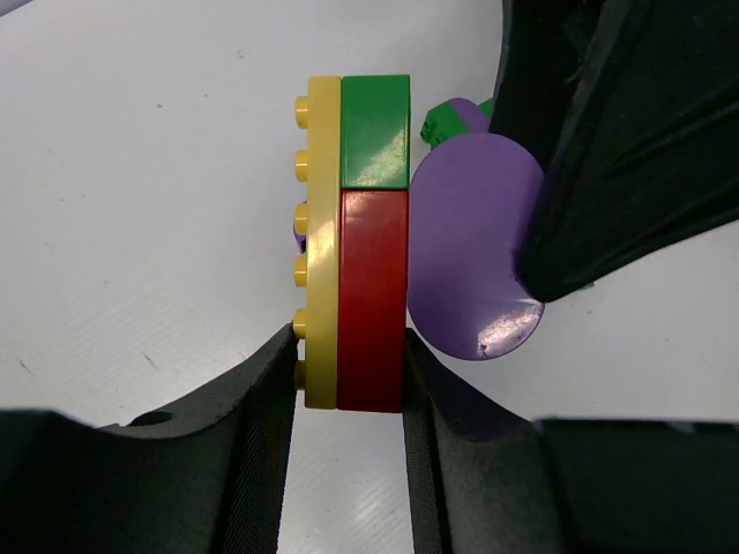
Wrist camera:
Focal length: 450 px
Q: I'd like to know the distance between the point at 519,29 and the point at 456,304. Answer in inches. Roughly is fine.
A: The real-world distance between the point at 519,29 and the point at 456,304 is approximately 4 inches.
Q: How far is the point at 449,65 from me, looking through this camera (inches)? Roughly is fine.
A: The point at 449,65 has a depth from the camera of 16 inches.
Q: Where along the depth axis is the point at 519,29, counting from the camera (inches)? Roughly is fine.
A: The distance between the camera and the point at 519,29 comes out to 6 inches.
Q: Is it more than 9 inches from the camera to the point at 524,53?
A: Nope.
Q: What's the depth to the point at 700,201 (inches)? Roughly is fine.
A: The scene depth at the point at 700,201 is 4 inches.
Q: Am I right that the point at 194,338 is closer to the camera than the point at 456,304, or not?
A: Nope.
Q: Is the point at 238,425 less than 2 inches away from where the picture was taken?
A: Nope.
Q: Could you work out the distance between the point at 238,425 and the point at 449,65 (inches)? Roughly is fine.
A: The distance from the point at 238,425 to the point at 449,65 is 16 inches.
